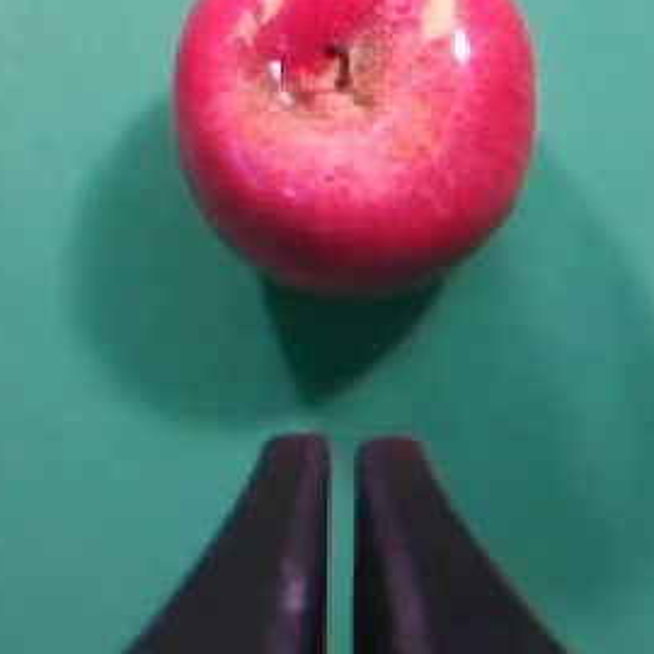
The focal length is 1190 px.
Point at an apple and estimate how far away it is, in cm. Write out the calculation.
Location: (352, 102)
Opposite edges: (175, 104), (534, 104)
Apparent size = 534 − 175 = 359 px
Physical size ≈ 6.9 cm
Depth = focal length × physical size / apparent size = 1190 × 6.9 / 359 = 22.9 cm
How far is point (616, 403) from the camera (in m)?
0.277
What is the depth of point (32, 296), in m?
0.286
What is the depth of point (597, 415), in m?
0.276
